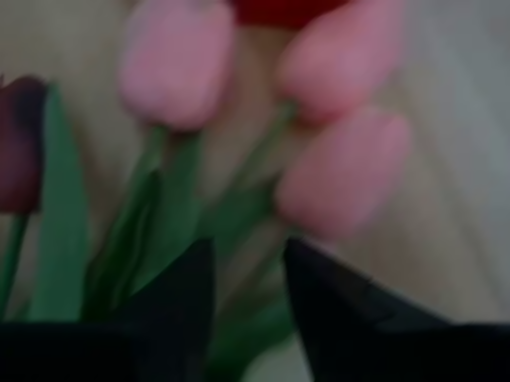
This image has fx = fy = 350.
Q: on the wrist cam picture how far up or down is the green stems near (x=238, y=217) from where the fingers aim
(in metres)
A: Up 0.003 metres
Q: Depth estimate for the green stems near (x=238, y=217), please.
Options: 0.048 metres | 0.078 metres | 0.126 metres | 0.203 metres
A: 0.126 metres
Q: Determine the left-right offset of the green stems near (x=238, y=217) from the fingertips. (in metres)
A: Left 0.004 metres
